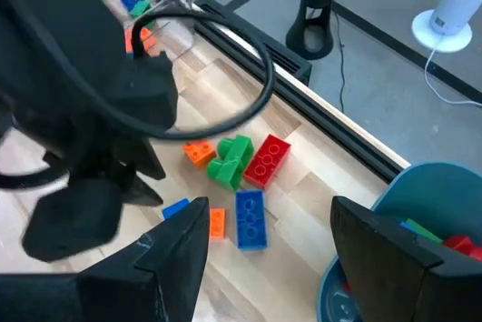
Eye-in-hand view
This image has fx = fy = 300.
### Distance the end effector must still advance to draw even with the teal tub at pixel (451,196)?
0.144 m

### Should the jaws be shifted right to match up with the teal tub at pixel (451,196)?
Yes

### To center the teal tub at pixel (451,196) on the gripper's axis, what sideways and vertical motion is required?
Right by 0.175 m; down by 0.069 m

